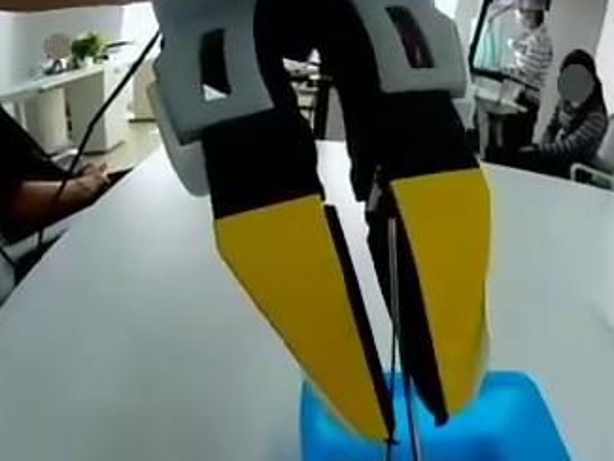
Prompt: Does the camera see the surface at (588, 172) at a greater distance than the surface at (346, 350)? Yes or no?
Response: yes

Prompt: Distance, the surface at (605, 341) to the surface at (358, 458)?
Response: 25.3 cm

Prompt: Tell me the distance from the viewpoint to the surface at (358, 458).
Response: 18.7 cm

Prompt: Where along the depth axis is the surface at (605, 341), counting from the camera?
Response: 27.0 cm

